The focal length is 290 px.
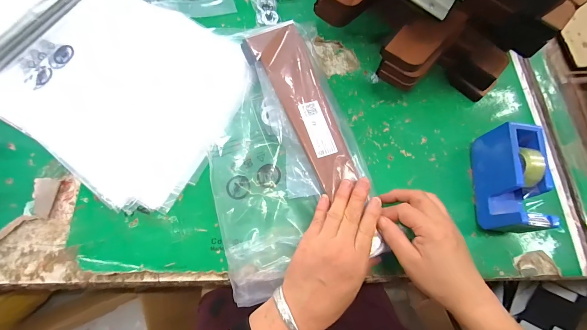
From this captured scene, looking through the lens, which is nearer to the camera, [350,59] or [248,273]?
[248,273]

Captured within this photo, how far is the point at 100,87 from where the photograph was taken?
44.8cm

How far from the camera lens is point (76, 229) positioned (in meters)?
0.378

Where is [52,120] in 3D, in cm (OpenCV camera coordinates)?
(-35.4, -6.6, 42.3)

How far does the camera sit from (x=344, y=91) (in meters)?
0.458

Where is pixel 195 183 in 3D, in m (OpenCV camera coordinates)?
(-0.136, 0.025, 0.401)

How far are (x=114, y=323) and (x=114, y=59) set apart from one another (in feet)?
2.626

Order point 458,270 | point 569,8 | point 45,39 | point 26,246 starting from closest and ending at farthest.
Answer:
point 458,270, point 569,8, point 26,246, point 45,39

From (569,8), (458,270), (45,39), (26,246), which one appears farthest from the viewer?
(45,39)

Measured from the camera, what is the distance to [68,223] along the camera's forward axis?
0.383 meters

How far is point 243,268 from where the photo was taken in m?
0.359

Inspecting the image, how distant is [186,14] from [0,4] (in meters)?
0.278

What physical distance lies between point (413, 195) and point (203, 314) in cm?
40.5

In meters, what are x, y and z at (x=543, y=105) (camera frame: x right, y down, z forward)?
(0.397, -0.095, 0.456)

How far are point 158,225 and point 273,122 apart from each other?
210 mm

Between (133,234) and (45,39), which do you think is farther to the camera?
(45,39)

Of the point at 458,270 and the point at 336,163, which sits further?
the point at 336,163

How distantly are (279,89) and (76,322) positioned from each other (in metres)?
1.025

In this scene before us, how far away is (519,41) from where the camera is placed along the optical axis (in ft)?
1.210

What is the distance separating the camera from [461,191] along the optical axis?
40.8cm

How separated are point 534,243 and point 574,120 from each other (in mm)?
206

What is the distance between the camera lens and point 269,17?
0.495m

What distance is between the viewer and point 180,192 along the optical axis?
1.302 feet
